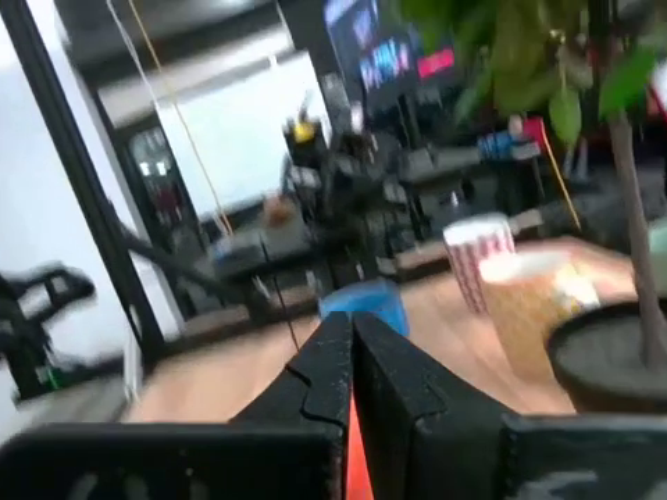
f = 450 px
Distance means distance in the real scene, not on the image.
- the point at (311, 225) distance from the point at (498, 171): 238.5 centimeters
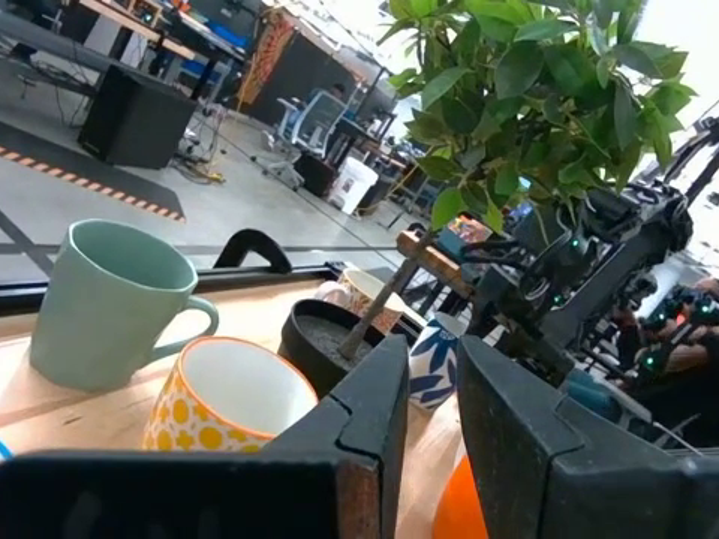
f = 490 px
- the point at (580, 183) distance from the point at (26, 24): 374.1 centimeters
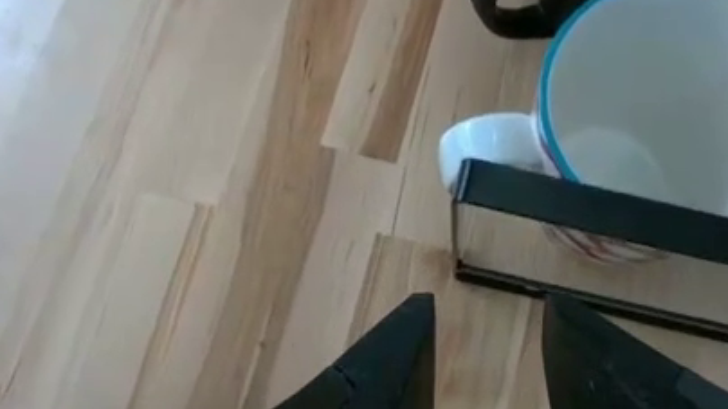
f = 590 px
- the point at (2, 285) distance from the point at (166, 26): 17.0 centimeters
